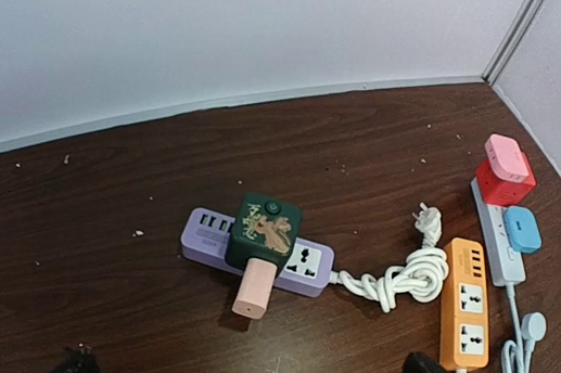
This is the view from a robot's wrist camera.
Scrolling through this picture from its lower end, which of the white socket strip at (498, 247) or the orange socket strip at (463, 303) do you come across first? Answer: the orange socket strip
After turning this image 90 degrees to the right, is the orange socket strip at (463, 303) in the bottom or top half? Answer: bottom
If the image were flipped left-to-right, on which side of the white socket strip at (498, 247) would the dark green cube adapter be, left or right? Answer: right
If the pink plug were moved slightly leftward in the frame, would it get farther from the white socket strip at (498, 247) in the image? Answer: yes
